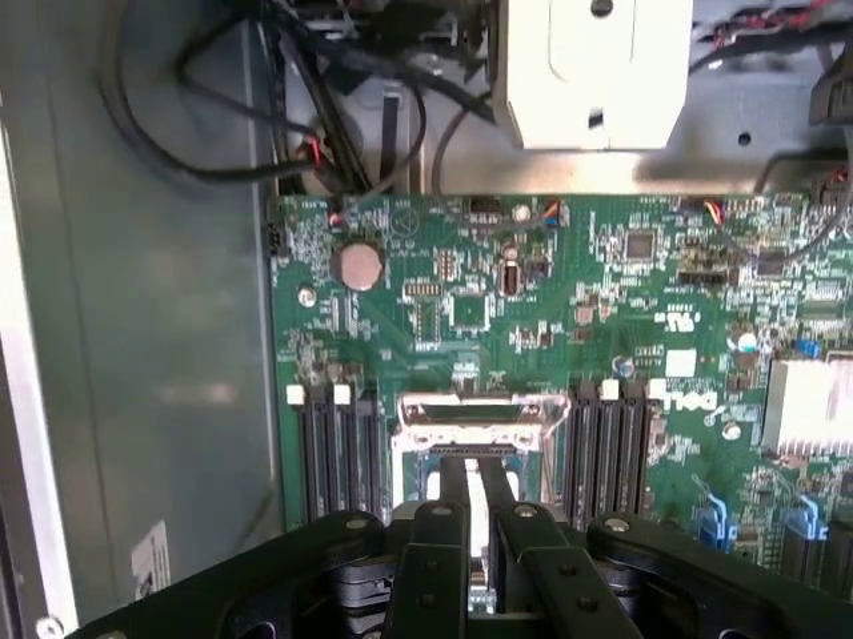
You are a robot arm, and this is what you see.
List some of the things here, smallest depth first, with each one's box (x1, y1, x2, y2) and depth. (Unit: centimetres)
- black cable: [97, 0, 315, 184]; 11.7 cm
- black cable: [173, 16, 316, 136]; 16.3 cm
- black cable: [275, 8, 494, 122]; 17.2 cm
- black cable: [689, 23, 850, 75]; 18.9 cm
- black cable: [716, 128, 853, 265]; 20.4 cm
- black memory slot: [309, 386, 332, 517]; 22.3 cm
- blue connector: [794, 338, 821, 359]; 22.5 cm
- black cable: [280, 28, 371, 193]; 22.8 cm
- black cable: [430, 92, 490, 196]; 23.3 cm
- green circuit board: [269, 194, 853, 570]; 23.3 cm
- blue connector: [785, 495, 828, 540]; 23.4 cm
- black cable: [352, 83, 428, 210]; 23.5 cm
- blue connector: [698, 493, 738, 552]; 23.6 cm
- black memory slot: [295, 405, 321, 522]; 23.7 cm
- black memory slot: [616, 382, 648, 514]; 23.7 cm
- black memory slot: [570, 382, 598, 531]; 23.9 cm
- black memory slot: [337, 402, 361, 510]; 23.9 cm
- black memory slot: [359, 389, 381, 515]; 24.0 cm
- black memory slot: [321, 387, 343, 514]; 24.2 cm
- black memory slot: [593, 401, 621, 517]; 24.2 cm

